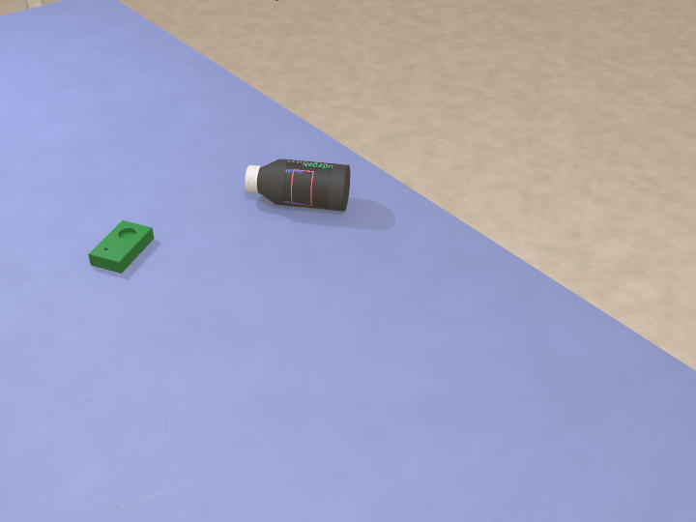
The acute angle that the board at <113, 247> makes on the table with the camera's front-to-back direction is 20°.
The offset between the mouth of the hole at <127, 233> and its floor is 0.005 m.
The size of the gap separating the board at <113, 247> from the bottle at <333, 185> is 0.108 m.
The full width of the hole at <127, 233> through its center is 0.018 m.
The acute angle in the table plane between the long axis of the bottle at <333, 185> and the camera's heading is 81°.
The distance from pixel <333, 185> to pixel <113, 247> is 0.229 m.
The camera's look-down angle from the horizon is 39°.
